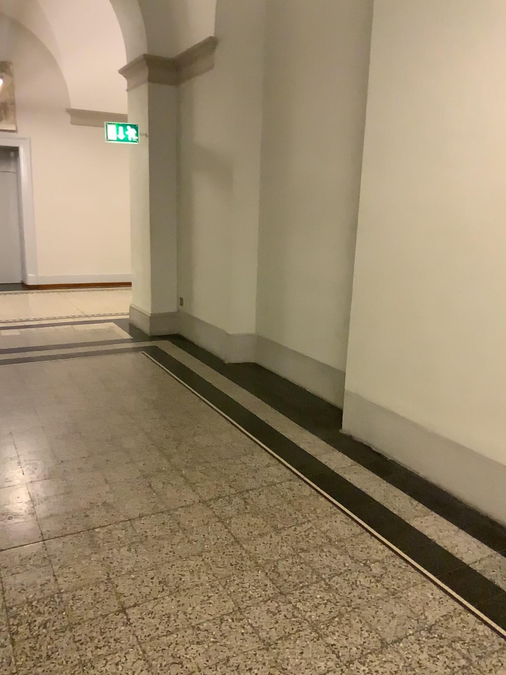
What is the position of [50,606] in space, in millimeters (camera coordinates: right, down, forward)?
(-779, 1065, 2158)

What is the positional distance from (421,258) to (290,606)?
199 cm

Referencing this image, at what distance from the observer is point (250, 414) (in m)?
4.18

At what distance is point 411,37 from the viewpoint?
3.16 meters

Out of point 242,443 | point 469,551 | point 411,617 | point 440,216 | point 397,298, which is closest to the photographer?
point 411,617

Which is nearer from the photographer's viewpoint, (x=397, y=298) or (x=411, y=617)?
(x=411, y=617)

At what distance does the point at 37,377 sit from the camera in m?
4.87

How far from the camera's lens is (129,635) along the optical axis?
6.66 ft

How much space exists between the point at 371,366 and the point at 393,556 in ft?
4.77

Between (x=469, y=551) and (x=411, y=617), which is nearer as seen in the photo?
(x=411, y=617)

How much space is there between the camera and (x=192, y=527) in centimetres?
272

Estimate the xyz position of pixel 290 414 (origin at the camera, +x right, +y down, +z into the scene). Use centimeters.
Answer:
(29, 63, 422)

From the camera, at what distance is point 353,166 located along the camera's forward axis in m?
4.11

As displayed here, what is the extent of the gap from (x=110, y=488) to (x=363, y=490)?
4.59 ft

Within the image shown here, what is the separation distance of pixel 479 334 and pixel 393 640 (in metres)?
1.53

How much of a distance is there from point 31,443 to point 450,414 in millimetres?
2568

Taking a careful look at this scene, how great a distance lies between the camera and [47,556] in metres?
2.45

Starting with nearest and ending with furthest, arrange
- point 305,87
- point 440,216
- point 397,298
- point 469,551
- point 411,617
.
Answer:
1. point 411,617
2. point 469,551
3. point 440,216
4. point 397,298
5. point 305,87

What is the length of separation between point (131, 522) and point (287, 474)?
0.98 meters

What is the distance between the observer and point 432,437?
10.6ft

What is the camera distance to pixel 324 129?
4332 millimetres

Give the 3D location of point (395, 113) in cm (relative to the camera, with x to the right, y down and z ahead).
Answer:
(85, -128, 330)

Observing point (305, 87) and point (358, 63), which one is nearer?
point (358, 63)
